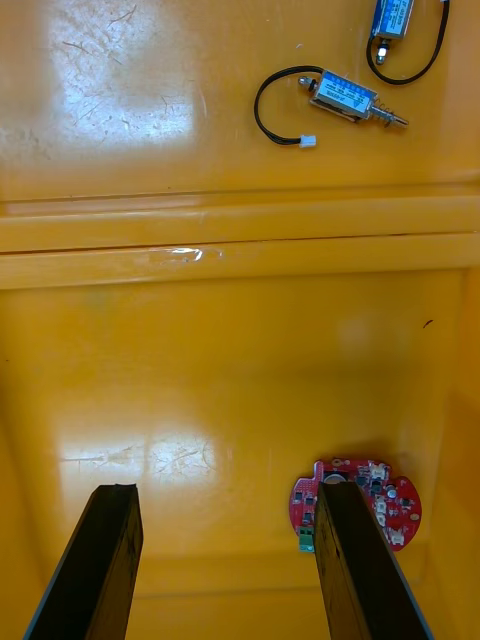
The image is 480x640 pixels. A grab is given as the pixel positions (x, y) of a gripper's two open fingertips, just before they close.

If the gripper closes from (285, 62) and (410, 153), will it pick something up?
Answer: Yes

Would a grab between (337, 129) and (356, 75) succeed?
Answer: Yes

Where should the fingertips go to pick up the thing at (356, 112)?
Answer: [[339, 139], [366, 69]]

